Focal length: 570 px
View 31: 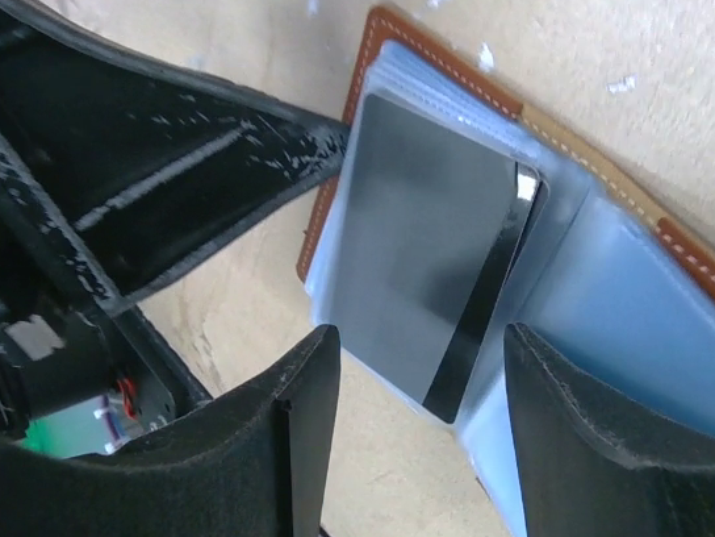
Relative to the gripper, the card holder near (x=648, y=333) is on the right.
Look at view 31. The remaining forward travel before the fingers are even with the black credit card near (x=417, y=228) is 2.6 cm.
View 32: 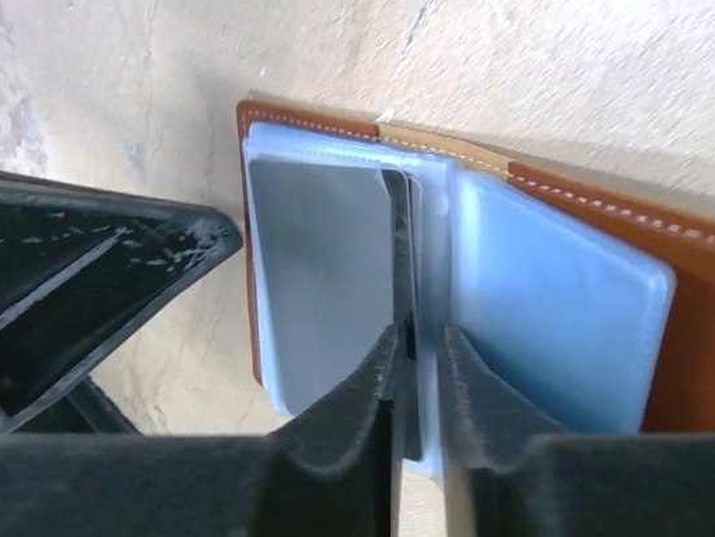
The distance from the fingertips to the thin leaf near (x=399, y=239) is 2.7 cm.
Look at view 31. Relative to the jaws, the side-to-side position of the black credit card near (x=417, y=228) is 0.1 cm left.
